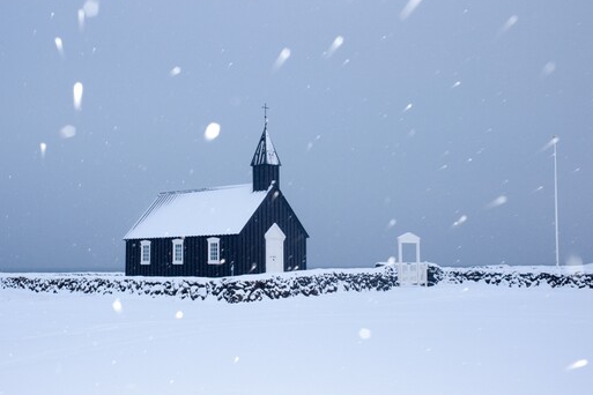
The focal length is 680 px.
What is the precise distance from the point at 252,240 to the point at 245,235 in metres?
0.60

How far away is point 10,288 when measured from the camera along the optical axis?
46.2 m

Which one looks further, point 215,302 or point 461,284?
point 461,284

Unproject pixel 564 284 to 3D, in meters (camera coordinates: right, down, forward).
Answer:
(15.74, 5.12, 40.18)

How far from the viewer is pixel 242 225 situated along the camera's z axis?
1509 inches

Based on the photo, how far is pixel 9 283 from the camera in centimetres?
4659

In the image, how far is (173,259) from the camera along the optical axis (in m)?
41.3

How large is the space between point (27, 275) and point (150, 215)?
32.5ft

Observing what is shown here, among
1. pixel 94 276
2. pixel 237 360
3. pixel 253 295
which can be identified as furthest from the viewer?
pixel 94 276

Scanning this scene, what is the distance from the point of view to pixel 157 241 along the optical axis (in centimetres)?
4246

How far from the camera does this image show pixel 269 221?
40112mm

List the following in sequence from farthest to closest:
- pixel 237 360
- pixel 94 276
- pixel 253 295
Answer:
pixel 94 276, pixel 253 295, pixel 237 360

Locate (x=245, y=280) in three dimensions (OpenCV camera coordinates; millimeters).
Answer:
(-2231, 3623, 29900)

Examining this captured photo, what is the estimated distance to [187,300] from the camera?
3119cm

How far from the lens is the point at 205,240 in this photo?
3971cm

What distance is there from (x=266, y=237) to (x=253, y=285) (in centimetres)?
976

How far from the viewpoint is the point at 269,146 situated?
41.6 m

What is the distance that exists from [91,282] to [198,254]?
614 centimetres

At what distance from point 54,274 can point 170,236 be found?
541 inches

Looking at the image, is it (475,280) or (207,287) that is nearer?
(207,287)

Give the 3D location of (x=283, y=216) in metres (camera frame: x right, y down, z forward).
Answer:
(-0.76, 1.14, 40.93)

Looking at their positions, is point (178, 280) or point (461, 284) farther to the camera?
point (461, 284)

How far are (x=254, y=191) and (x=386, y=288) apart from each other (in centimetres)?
985
